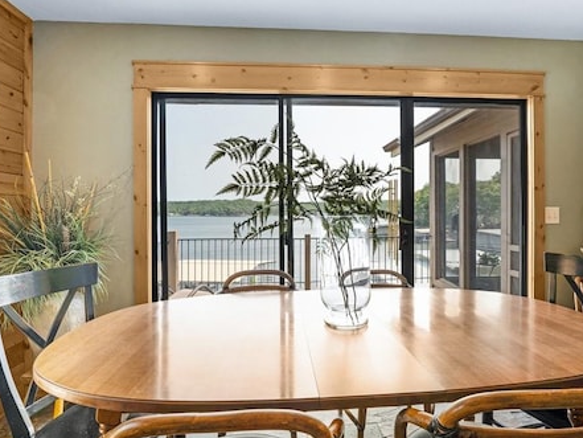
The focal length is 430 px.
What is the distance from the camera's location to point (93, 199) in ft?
9.91

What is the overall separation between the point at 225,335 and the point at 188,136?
205cm

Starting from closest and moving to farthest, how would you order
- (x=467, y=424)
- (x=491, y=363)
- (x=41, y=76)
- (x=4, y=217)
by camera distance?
(x=467, y=424) → (x=491, y=363) → (x=4, y=217) → (x=41, y=76)

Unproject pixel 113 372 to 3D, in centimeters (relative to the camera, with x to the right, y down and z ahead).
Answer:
(-45, 39, 113)

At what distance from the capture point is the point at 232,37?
3.02m

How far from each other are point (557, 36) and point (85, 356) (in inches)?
139

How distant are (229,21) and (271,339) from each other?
233 cm

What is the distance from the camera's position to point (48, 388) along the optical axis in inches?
42.9

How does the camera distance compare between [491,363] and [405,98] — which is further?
[405,98]

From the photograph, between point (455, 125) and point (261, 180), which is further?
point (455, 125)

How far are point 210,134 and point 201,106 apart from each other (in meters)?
0.21

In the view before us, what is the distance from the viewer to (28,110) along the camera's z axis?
2980 mm

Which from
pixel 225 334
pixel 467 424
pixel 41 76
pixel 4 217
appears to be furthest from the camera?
pixel 41 76

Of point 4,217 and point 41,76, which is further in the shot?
point 41,76

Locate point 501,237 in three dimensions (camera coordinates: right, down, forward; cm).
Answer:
(169, 15, 333)

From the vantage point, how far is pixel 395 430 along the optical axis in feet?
3.42

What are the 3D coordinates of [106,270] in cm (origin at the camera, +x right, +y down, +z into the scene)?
(-126, 35, 305)

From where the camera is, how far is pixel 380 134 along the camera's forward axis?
3190mm

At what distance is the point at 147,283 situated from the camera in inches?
120

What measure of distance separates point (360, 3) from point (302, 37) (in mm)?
552

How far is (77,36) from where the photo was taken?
9.84ft

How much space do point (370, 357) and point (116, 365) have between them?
2.24 ft

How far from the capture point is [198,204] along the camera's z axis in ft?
10.5
